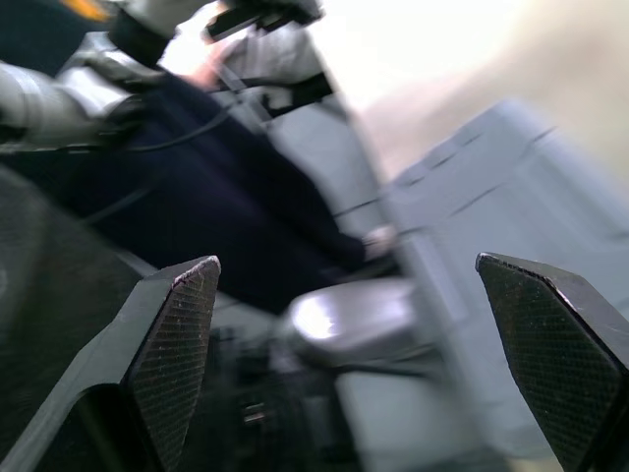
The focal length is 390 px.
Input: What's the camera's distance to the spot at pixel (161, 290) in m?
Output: 0.073 m.
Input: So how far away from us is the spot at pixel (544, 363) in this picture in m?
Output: 0.075 m.
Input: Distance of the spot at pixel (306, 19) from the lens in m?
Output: 0.311 m.
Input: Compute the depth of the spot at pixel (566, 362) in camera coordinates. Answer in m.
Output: 0.068 m.
